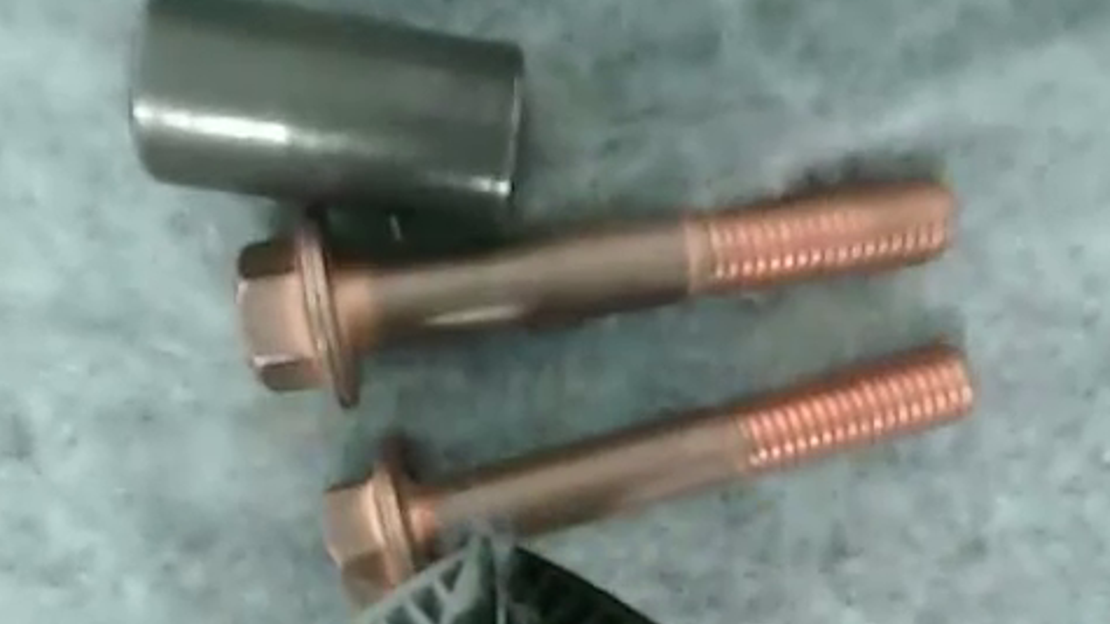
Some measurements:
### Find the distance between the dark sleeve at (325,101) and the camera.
Maybe 0.113 metres.

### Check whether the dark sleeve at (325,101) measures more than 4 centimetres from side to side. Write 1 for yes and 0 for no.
0

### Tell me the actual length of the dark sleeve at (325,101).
Looks like 0.041 metres.

